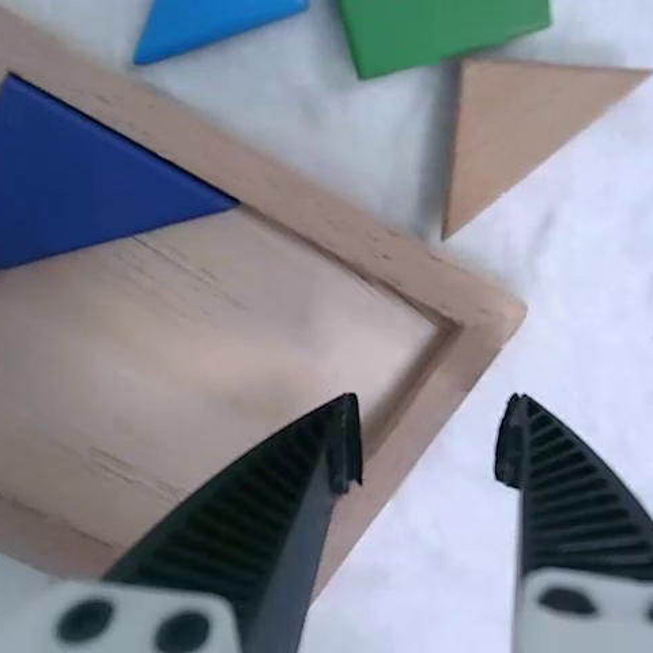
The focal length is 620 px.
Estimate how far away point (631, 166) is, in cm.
12.7
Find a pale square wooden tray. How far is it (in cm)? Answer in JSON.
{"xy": [169, 369], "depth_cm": 14.9}
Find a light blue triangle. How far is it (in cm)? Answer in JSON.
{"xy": [211, 21], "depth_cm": 11.3}
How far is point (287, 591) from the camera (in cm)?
9.1
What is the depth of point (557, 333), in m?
0.143
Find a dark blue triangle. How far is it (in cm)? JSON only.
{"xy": [61, 199], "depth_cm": 13.1}
